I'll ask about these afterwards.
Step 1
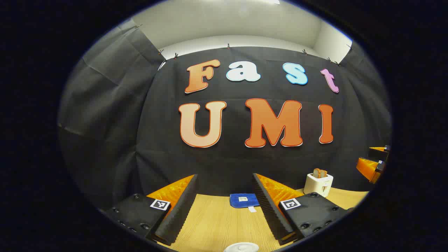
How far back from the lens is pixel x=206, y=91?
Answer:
72.0 centimetres
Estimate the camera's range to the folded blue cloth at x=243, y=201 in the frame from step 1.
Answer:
52.1 centimetres
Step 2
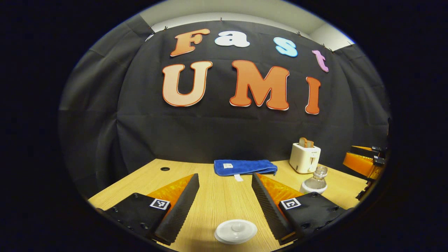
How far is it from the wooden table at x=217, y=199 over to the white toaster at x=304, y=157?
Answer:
47.5 centimetres
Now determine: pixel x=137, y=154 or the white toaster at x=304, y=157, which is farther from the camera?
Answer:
pixel x=137, y=154
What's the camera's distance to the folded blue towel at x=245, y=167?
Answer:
58.7 centimetres
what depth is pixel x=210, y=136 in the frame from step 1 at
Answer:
67.2 centimetres
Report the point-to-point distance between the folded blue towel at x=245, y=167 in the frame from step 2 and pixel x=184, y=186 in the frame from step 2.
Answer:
54.0 centimetres
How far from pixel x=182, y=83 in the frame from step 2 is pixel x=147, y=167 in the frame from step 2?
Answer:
61.6 centimetres
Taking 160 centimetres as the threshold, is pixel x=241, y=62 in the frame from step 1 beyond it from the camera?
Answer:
no
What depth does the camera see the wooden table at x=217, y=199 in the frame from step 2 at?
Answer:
33.5 centimetres
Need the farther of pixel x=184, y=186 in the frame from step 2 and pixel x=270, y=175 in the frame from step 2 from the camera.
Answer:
pixel x=270, y=175 in the frame from step 2
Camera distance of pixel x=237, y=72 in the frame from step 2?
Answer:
59.2 centimetres
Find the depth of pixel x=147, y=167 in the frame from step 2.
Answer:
51.5 centimetres
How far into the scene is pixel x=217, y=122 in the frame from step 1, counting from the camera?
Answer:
67.4 centimetres
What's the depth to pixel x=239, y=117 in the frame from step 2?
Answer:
63.9 centimetres
